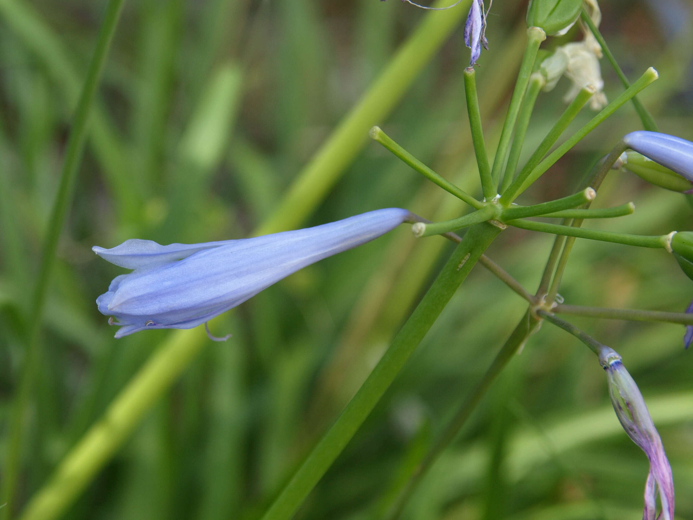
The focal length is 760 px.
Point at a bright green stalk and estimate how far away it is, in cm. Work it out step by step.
Pixel: (517, 99)
Endpoints: (493, 184), (538, 27)
Size in pixels = sqrt((538 - 493)^2 + (184 - 27)^2) = 163 px
True size: about 2.0 cm
Distance = focal length * true size / size in pixels = 760 * 2.0 / 163 = 9.3 cm
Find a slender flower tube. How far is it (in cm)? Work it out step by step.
Pixel: (219, 272)
Endpoints: (97, 305), (413, 216)
Size in pixels = sqrt((413 - 97)^2 + (305 - 216)^2) = 328 px
True size: about 4.0 cm
Distance = focal length * true size / size in pixels = 760 * 4.0 / 328 = 9.3 cm
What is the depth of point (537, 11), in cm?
9.8
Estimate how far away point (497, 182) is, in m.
0.095
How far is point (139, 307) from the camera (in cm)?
9.0
